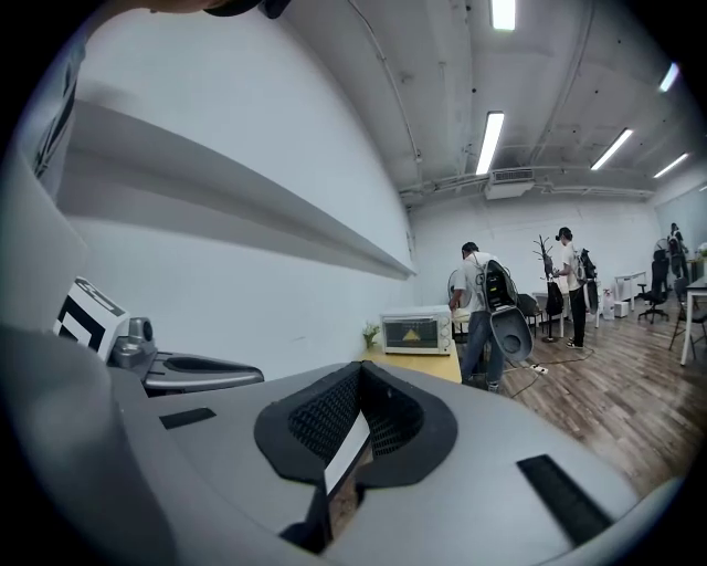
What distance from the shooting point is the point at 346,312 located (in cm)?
101.9

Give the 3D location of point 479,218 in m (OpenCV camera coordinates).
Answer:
(2.678, -1.387, 3.095)

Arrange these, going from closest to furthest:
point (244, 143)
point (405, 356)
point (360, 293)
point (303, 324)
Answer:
1. point (244, 143)
2. point (303, 324)
3. point (405, 356)
4. point (360, 293)

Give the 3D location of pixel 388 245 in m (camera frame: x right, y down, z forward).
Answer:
(0.272, -0.323, 1.503)

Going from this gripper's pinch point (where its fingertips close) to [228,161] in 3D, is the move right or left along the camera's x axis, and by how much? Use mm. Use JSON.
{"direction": "left", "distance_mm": 310}

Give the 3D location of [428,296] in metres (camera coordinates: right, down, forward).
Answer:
(1.534, 0.348, 3.531)

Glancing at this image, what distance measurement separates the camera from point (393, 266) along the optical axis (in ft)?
7.240

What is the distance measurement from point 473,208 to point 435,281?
1897 millimetres

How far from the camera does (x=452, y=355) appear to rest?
845mm

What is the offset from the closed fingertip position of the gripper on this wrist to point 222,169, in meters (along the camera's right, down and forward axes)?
(-0.342, -0.339, 0.204)

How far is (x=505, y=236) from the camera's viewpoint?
2825 millimetres

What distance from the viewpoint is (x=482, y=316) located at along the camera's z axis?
4.286ft

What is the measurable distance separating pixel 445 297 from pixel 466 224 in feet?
5.562

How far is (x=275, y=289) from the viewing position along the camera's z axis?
1.899 ft

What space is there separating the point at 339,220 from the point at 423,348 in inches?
33.66

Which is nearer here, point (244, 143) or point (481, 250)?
point (244, 143)

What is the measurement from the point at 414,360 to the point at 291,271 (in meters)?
0.803

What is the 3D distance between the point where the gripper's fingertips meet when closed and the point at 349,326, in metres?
0.960

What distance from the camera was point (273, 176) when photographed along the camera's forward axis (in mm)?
408

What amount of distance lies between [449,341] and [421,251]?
317.8 cm

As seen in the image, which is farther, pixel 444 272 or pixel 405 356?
pixel 444 272

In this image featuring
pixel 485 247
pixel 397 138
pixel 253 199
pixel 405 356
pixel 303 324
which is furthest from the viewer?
pixel 485 247

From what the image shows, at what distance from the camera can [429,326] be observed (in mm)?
918

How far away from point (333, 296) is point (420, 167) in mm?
2725

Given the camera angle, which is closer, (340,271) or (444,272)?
(340,271)

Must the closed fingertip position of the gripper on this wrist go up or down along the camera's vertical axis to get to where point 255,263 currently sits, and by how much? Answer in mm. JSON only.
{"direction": "up", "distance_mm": 112}

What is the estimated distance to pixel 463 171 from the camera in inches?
97.65
